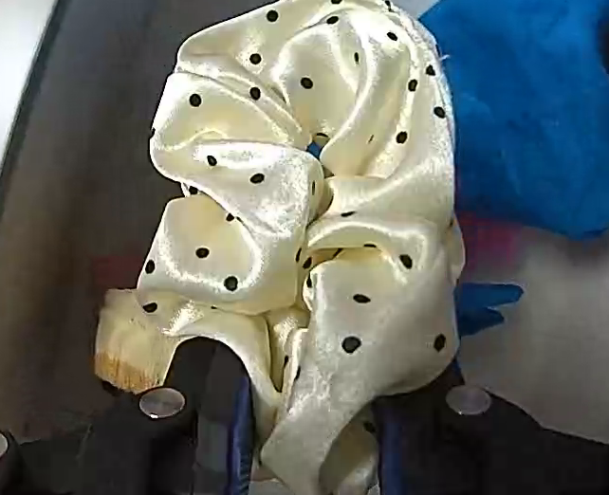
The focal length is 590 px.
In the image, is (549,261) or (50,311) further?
(549,261)

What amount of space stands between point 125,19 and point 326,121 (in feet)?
0.343

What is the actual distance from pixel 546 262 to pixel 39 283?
188 mm

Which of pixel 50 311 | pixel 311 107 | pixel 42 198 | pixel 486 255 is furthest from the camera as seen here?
pixel 486 255

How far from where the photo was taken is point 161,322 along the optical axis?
101 mm

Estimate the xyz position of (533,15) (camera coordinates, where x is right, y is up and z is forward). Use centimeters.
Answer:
(6.7, 6.5, 14.9)

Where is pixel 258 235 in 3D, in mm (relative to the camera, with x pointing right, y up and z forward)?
(-7, 2, 91)

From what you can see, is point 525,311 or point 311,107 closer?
point 311,107

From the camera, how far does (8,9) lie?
0.708 m

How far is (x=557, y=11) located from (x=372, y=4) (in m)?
0.072

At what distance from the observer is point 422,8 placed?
0.217 meters

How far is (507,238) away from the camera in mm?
218

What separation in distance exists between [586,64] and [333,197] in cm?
9.6

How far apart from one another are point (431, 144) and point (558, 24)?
82 mm

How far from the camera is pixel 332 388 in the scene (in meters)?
0.078

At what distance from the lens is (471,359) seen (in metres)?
0.224

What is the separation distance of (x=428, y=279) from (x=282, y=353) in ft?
0.083

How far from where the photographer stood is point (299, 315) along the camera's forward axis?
0.299 ft

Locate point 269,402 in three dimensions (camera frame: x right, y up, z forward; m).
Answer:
(-0.005, -0.023, 0.084)

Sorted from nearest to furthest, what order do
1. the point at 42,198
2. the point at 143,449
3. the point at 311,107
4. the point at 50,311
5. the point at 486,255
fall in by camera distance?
the point at 143,449, the point at 311,107, the point at 42,198, the point at 50,311, the point at 486,255

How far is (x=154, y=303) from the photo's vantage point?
10.0 cm

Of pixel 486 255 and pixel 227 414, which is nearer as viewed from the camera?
pixel 227 414

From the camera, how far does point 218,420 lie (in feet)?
0.265
